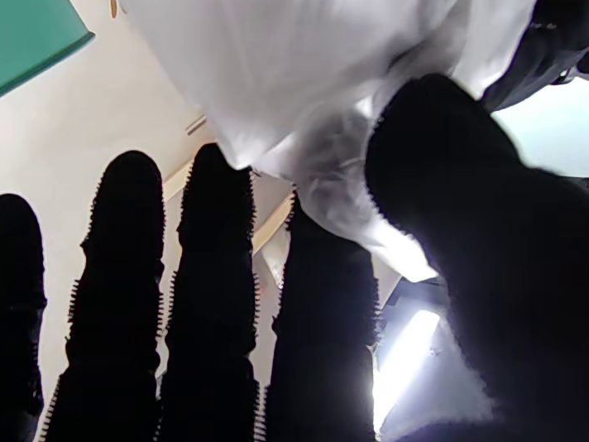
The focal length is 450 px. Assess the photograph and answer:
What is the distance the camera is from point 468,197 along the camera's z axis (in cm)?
6.5

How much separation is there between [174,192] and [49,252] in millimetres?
218

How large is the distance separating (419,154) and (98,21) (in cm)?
68.8

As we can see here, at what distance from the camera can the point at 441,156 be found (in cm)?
7.0

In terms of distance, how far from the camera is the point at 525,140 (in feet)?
10.168

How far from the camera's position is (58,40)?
0.693ft

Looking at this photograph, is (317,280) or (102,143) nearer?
(317,280)

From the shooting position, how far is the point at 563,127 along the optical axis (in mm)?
2902

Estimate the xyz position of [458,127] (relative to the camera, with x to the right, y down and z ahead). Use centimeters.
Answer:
(2.3, -1.4, 7.2)

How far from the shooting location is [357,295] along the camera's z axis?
0.328ft

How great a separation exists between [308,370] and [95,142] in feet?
2.061

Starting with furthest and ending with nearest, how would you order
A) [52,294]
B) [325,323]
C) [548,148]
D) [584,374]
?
1. [548,148]
2. [52,294]
3. [325,323]
4. [584,374]

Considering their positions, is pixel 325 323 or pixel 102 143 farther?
pixel 102 143

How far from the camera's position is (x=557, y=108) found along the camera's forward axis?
281.8 cm

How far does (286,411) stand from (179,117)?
686mm

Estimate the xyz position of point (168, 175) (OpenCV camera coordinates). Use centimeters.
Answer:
(-20.5, -7.4, 71.1)

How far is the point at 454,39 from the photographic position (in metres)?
0.091

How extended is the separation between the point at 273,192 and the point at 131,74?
1.158ft

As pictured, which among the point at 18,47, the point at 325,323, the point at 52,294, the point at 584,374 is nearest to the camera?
the point at 584,374

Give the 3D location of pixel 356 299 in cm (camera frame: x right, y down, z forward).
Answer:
(1.2, 1.6, 10.0)

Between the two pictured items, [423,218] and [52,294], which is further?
[52,294]

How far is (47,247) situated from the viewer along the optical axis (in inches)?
23.44

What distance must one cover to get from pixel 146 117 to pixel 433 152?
0.673 meters
